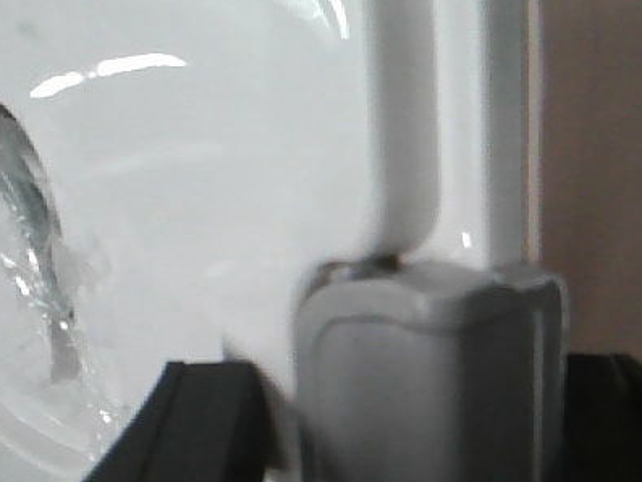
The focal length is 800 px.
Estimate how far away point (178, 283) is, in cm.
11.6
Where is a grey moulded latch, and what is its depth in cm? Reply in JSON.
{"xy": [430, 363], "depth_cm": 8.2}
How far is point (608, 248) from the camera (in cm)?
11.1
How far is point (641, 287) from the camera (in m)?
0.122
